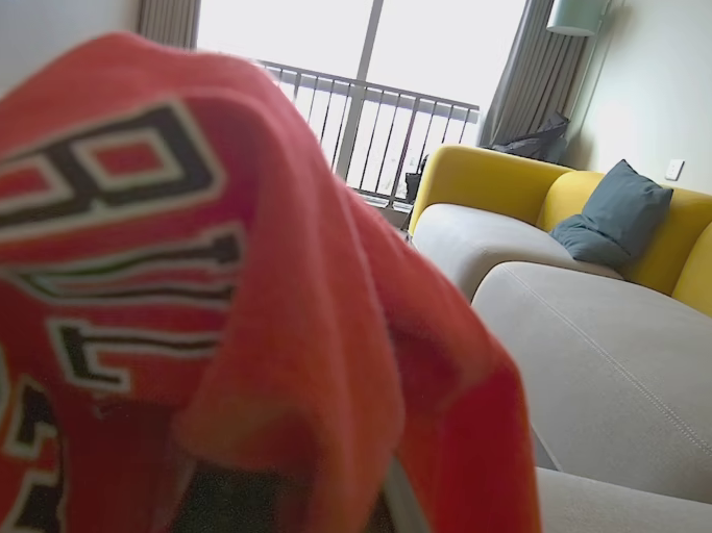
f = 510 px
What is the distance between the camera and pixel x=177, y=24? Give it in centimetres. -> 312cm
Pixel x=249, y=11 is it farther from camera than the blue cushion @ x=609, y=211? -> yep
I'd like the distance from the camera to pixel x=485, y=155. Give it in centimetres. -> 267cm
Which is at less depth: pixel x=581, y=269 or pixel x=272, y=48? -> pixel x=581, y=269
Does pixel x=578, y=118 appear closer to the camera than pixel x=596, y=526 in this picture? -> nope
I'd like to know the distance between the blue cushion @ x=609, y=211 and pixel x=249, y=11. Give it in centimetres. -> 271cm
